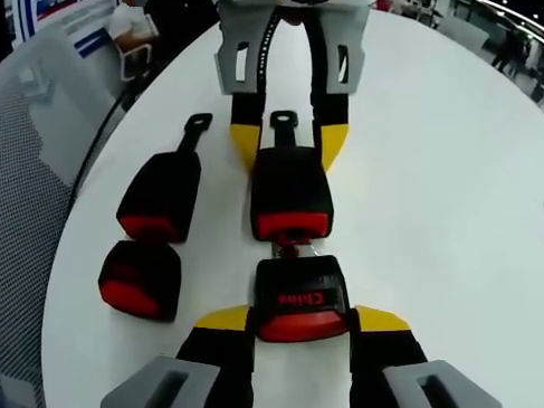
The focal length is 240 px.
Query: Let me know the depth of the surface at (97, 234). Measure in cm.
Result: approx. 16.8 cm
Query: The surface at (219, 272) is it farther from camera than the surface at (151, 312)? True or false?
Result: true
Query: If I drew a straight line from the surface at (331, 74) to the surface at (219, 272), how long would it be? Measure in cm.
Result: approx. 15.2 cm
Query: Please give distance of the surface at (151, 312) from the surface at (352, 252). Measure in cm.
Result: approx. 13.8 cm
